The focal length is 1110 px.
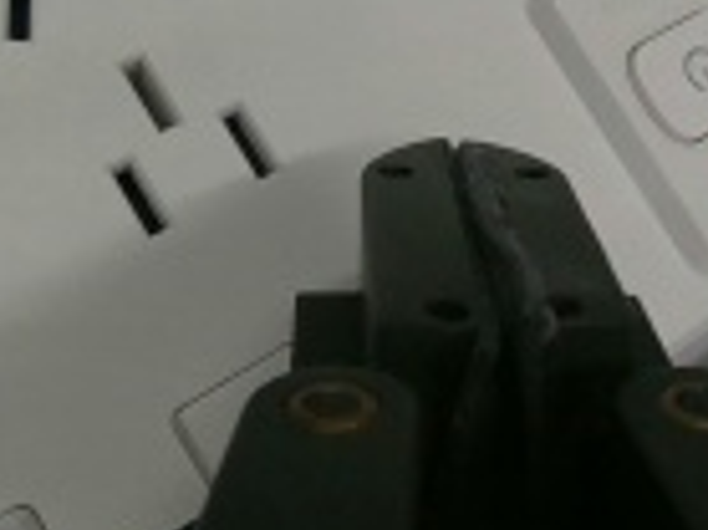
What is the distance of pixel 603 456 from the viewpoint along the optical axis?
7.7 centimetres

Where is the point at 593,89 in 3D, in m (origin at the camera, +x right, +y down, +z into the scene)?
(0.027, -0.020, 0.124)

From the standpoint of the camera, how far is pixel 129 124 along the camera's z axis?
0.362ft

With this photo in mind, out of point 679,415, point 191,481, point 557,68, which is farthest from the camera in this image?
point 557,68

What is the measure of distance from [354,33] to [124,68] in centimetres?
2.5

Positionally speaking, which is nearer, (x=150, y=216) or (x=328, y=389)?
(x=328, y=389)

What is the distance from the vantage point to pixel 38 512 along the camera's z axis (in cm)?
10.0

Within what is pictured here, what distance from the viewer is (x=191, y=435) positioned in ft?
0.343

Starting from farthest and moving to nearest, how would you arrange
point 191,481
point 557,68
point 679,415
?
point 557,68
point 191,481
point 679,415

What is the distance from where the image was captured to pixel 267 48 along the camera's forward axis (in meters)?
0.116

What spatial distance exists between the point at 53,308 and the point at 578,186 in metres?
0.057

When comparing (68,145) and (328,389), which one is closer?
(328,389)

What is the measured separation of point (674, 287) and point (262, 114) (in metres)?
0.049

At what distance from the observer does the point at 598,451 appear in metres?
0.078

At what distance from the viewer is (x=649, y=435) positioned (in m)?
0.071

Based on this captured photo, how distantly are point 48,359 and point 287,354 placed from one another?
0.074 feet

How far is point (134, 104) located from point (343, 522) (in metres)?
0.060

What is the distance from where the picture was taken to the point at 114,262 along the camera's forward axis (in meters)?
0.107

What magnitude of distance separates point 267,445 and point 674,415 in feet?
0.088

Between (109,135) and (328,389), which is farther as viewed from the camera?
(109,135)

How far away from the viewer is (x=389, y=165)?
110 millimetres

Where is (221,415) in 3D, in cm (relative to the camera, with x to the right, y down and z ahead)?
(-1.2, 1.4, 10.6)

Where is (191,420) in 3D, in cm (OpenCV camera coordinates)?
(-1.5, 1.5, 10.5)
